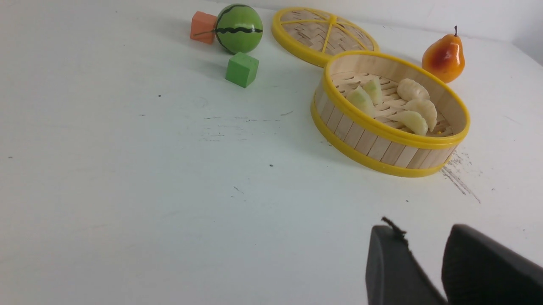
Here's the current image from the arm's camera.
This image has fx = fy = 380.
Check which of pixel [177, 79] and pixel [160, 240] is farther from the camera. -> Of pixel [177, 79] and pixel [160, 240], the one farther from the camera is pixel [177, 79].
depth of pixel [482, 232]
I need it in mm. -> Measured from the camera, pixel [482, 232] is 486 millimeters away.
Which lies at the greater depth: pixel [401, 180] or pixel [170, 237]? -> Given pixel [401, 180] and pixel [170, 237], the farther one from the lens is pixel [401, 180].
